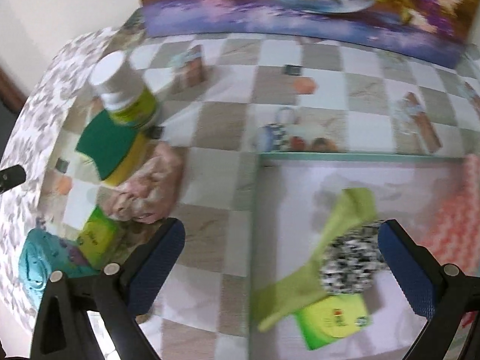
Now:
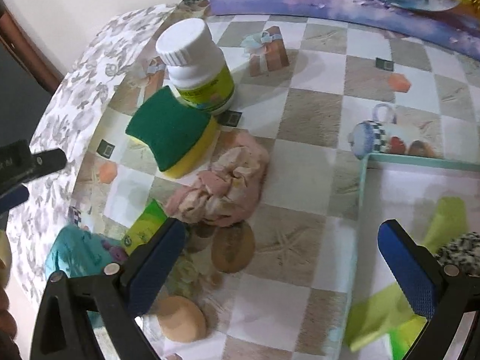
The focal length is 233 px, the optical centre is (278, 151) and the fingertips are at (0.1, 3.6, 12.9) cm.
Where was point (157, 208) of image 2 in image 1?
[99, 212]
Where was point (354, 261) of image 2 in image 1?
[253, 249]
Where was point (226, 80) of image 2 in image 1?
[148, 101]
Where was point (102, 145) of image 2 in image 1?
[59, 162]
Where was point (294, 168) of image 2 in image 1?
[205, 170]
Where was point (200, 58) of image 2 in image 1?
[123, 85]
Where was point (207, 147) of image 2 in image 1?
[138, 157]
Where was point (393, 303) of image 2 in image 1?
[295, 287]
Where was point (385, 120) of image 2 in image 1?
[287, 122]
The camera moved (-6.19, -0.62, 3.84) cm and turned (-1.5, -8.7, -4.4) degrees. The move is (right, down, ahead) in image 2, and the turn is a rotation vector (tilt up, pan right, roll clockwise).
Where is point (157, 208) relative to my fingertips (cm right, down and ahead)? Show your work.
In image 1: (99, 212)
Lens distortion: too large to triangulate
Depth by eye ≈ 19.6 cm
Right of the camera ≈ -11.6 cm
Down from the camera ≈ 5.5 cm
Offset = (right, down, depth) - fingertips = (-11.6, 5.5, 19.6) - (0.1, 3.6, 12.9) = (-11.7, 1.9, 6.7) cm
Is that point where the fingertips would close? no
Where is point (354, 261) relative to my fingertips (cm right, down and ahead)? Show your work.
In image 1: (253, 249)
Lens distortion: too large to triangulate
Depth by eye ≈ 15.8 cm
Right of the camera ≈ 5.9 cm
Down from the camera ≈ 8.5 cm
Offset = (right, down, depth) - fingertips = (5.9, 8.5, 15.8) - (0.1, 3.6, 12.9) = (5.8, 4.9, 2.9) cm
Is that point where the fingertips would close? no
